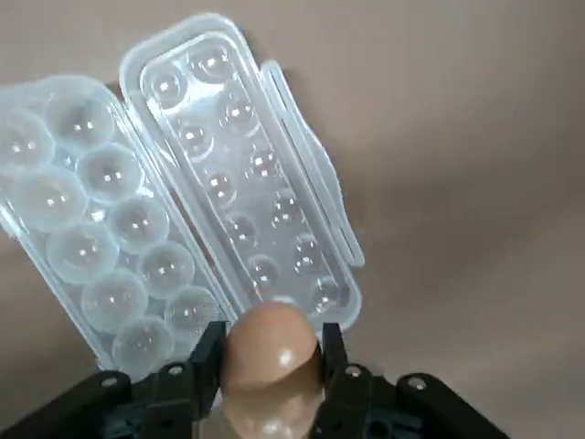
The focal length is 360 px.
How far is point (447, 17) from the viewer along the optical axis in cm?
30.2

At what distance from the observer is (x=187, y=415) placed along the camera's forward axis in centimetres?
8.4

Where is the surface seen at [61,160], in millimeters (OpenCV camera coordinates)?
(-190, -52, 288)

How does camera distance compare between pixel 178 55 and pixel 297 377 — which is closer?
pixel 297 377

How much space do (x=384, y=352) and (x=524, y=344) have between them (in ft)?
0.498

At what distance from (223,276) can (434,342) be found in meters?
0.231

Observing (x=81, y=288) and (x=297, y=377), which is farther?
(x=81, y=288)

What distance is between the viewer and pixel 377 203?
13.30 inches

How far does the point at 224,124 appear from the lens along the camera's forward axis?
313 millimetres

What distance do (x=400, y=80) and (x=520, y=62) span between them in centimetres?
10.8

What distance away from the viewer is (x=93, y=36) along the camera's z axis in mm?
297

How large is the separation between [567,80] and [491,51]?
7.7cm

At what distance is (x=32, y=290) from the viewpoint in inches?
13.43

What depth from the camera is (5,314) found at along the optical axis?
34.5 centimetres

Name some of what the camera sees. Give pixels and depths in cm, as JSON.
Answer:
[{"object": "egg", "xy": [272, 352], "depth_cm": 13.4}]

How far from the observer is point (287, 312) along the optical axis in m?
0.147

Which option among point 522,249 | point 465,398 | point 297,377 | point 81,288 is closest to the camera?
point 297,377

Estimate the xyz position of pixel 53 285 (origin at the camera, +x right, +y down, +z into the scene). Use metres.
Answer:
(-0.188, 0.048, 0.274)
